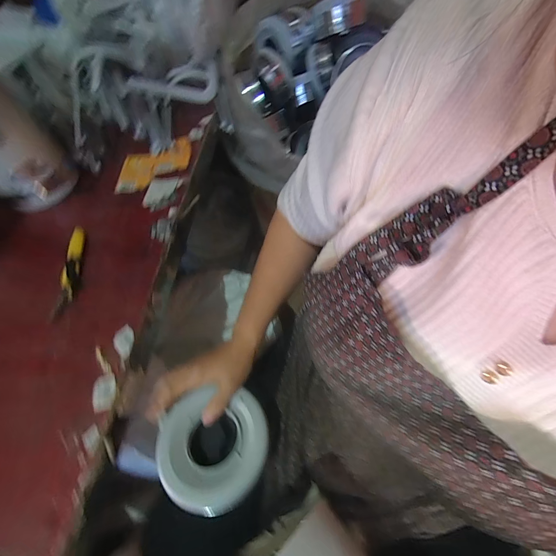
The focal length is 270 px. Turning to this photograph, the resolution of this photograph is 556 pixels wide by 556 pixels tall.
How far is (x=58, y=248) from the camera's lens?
453 mm

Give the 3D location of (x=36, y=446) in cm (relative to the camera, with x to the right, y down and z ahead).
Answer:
(-29.3, 20.5, 32.3)

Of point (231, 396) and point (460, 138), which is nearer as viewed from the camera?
point (460, 138)

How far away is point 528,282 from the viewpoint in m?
0.15

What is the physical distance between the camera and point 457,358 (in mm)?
192

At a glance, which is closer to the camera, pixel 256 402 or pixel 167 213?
pixel 256 402

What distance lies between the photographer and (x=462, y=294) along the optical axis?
16.1cm

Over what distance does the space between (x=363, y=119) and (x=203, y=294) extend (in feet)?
1.86

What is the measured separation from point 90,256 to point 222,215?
0.52 m

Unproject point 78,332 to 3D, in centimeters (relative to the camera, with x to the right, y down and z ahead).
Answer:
(-29.4, 8.0, 39.1)

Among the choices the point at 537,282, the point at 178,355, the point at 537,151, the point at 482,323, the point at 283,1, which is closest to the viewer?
the point at 537,151

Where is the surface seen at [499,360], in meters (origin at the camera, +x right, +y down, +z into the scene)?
(0.145, 0.054, 0.174)

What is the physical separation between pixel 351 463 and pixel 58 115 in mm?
814

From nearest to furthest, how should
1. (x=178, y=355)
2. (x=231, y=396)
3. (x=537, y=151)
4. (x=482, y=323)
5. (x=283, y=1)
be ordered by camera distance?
(x=537, y=151) → (x=482, y=323) → (x=231, y=396) → (x=178, y=355) → (x=283, y=1)

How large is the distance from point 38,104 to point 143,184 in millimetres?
272

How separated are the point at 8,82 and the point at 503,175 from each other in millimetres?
770

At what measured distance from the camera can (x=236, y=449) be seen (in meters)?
0.32

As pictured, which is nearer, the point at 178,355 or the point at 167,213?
the point at 167,213

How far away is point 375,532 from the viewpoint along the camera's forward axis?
0.35 m

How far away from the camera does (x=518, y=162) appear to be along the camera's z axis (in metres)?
0.13

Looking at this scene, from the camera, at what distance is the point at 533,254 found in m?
0.14

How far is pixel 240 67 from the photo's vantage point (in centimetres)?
67.9

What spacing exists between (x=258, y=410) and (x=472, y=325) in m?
0.27
